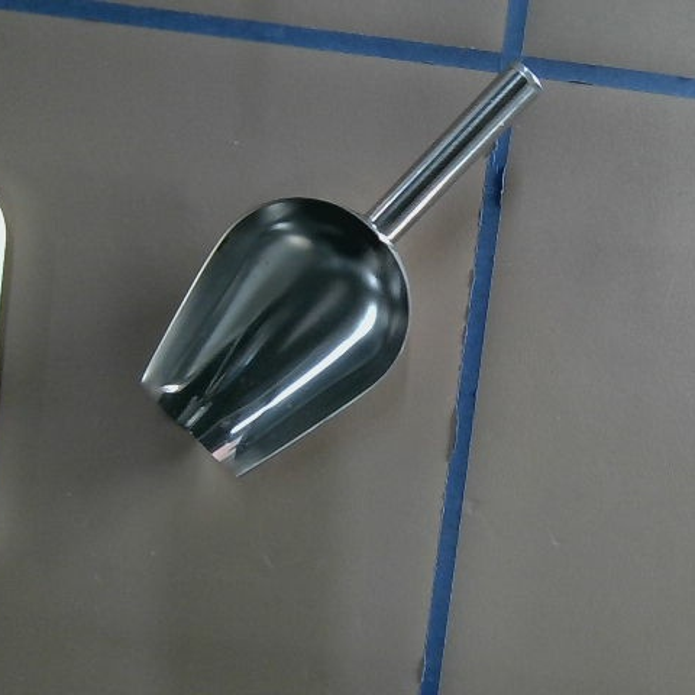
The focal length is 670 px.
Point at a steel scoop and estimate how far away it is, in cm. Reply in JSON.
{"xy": [291, 319], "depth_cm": 32.0}
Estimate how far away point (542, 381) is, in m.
0.352
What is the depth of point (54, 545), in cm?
35.4
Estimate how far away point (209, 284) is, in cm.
31.5
